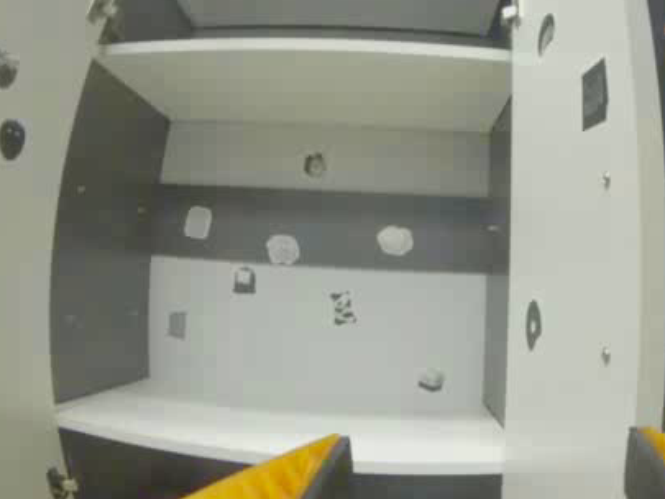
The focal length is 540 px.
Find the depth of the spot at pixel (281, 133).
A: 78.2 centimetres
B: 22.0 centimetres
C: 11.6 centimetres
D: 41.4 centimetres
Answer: A
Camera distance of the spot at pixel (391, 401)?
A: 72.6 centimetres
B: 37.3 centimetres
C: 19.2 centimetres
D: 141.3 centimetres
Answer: A
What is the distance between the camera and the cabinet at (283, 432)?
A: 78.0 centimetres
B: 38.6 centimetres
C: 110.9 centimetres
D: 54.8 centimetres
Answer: D
